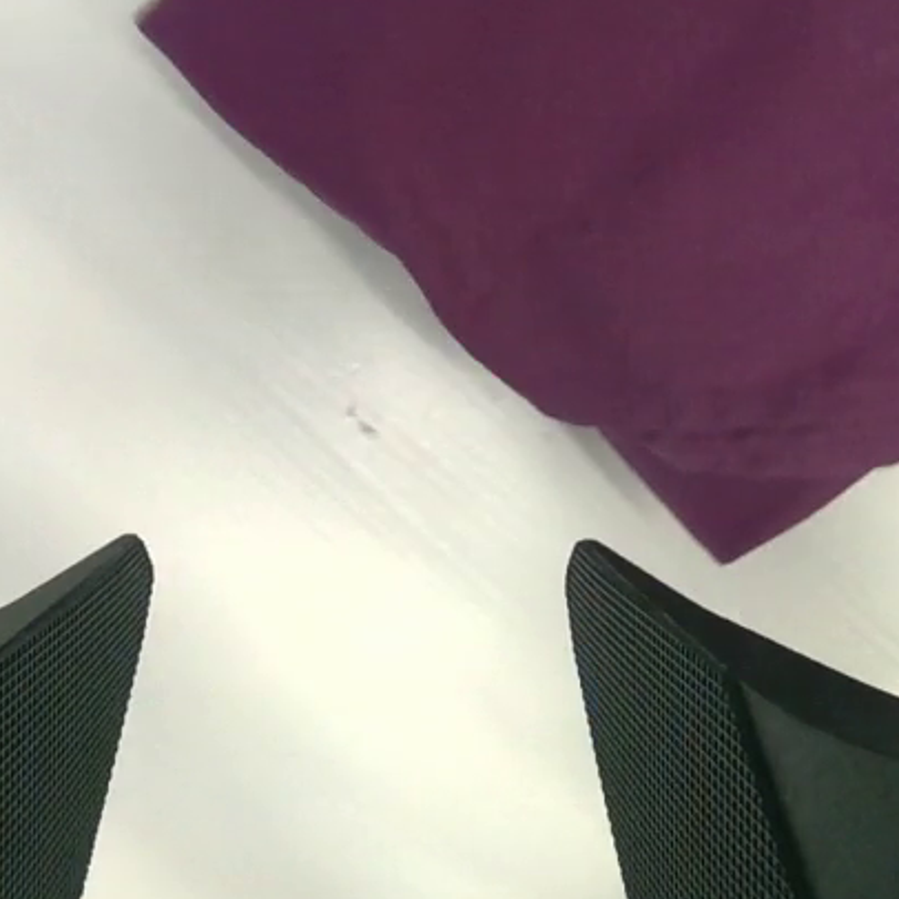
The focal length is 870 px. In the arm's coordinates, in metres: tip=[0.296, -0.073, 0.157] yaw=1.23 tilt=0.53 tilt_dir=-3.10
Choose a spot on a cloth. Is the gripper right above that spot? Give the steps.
Cloth: at (683, 191)
Where the gripper would land: (455, 343)
Offset right in the picture ≈ 0.056 m
Offset up in the picture ≈ 0.054 m
Picture right, in the arm's axes = (cos(yaw), sin(yaw)) = (cos(1.23), sin(1.23)) = (0.334, 0.942)
Picture up, in the arm's axes = (-sin(yaw), cos(yaw)) = (-0.942, 0.334)
Move = offset right · picture right + offset up · picture up = 0.056 · (0.334, 0.942) + 0.054 · (-0.942, 0.334) = (-0.032, 0.071) m
Target = tip + move = (0.296, -0.073) + (-0.032, 0.071) = (0.264, -0.002) m
Length of the move = √((-0.032)² + 0.071²) = 0.078 m
Lined up (within 0.02 m)? 0.078 ≥ 0.02, so no
